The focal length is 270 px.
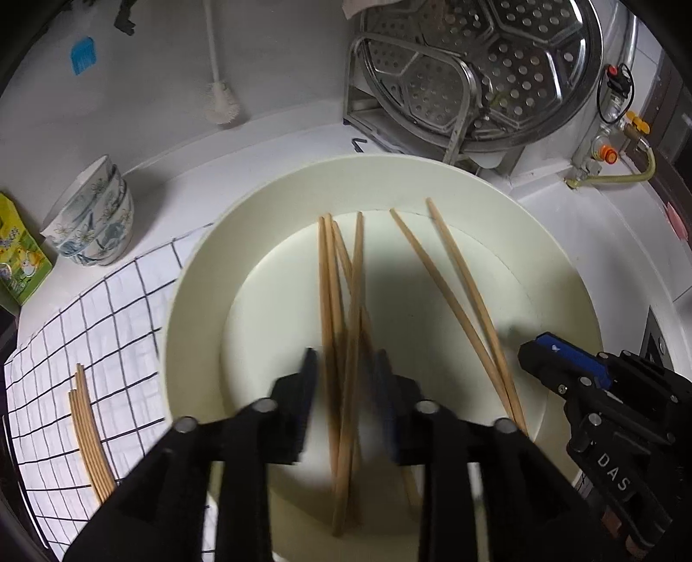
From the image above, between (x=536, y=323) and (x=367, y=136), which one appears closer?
(x=536, y=323)

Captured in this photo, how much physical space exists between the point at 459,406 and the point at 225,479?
0.156 m

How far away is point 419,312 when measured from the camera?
18.8 centimetres

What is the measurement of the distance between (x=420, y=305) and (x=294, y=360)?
9.8 cm

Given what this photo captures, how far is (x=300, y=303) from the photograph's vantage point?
0.186m

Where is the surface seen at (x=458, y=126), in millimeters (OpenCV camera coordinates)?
(110, -160, 206)

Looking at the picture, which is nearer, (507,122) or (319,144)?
(507,122)

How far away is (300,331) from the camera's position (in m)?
0.176

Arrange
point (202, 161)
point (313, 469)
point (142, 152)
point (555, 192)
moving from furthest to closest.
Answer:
point (555, 192), point (202, 161), point (142, 152), point (313, 469)

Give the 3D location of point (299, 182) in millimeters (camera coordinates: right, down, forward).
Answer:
(-34, -80, 184)

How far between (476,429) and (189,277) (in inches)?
6.16

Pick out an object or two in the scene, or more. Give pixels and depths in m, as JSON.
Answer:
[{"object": "cream basin", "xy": [190, 277], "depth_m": 0.134}]

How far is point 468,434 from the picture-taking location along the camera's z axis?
69mm

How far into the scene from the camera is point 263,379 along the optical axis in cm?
15.9

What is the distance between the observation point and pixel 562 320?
16.5 centimetres

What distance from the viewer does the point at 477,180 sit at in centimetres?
18.9

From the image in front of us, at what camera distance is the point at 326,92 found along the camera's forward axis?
0.321 meters

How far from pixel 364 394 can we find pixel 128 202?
302 millimetres
